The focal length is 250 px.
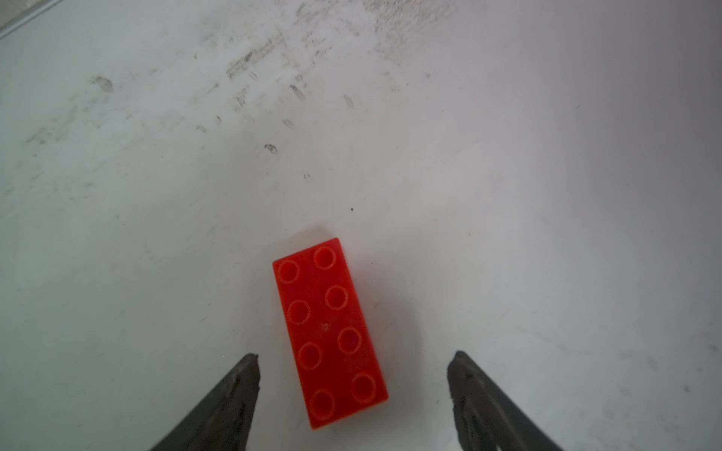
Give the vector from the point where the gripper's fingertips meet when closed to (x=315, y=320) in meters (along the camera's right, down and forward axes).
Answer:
(-0.017, -0.012, 0.010)

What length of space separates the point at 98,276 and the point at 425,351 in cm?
17.5

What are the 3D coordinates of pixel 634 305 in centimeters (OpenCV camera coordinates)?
(12.6, 3.6, 11.5)

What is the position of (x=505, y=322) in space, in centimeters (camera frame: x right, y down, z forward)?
(6.9, 4.4, 11.7)

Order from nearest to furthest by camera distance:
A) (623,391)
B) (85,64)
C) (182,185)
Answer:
(623,391) < (182,185) < (85,64)

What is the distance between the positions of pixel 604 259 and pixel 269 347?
0.166m

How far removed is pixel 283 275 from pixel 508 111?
14.8cm

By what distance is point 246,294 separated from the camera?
12.9cm

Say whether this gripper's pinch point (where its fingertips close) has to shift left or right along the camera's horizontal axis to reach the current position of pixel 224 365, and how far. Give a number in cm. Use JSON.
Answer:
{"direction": "left", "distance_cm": 6.3}

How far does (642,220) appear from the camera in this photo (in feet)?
0.408

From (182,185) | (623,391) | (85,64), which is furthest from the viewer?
(85,64)

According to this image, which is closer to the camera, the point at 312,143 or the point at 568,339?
the point at 568,339

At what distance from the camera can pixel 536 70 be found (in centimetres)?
15.1

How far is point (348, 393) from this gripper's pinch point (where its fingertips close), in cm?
1.3

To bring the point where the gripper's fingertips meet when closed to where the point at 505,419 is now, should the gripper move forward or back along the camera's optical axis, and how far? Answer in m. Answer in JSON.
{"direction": "back", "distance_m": 0.031}

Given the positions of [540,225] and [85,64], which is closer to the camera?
[540,225]

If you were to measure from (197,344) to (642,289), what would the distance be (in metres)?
0.211

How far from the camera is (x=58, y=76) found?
0.585 feet

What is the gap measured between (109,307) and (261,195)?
94 millimetres

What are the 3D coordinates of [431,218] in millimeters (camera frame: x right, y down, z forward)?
(39, -2, 132)

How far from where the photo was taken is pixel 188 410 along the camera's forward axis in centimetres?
11.7

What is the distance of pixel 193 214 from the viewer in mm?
143

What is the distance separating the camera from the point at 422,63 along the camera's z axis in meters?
0.158

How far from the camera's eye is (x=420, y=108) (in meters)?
0.150

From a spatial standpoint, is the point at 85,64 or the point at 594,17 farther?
the point at 85,64

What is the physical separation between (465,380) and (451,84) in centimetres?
14.6

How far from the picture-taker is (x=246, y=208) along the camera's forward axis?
141mm
